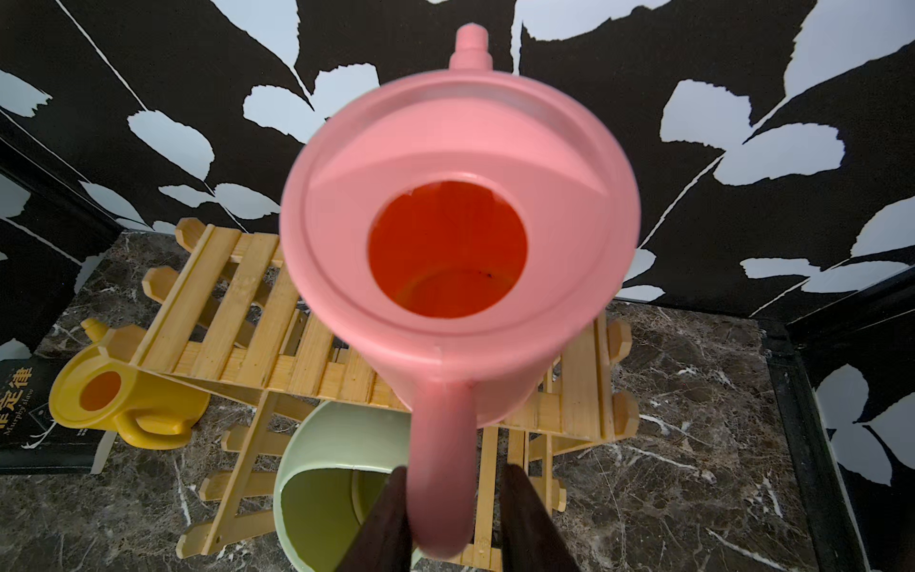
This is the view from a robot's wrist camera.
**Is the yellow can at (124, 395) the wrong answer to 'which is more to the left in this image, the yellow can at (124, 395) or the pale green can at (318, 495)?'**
No

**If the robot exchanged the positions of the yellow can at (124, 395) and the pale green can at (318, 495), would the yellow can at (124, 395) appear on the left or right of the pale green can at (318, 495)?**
Right

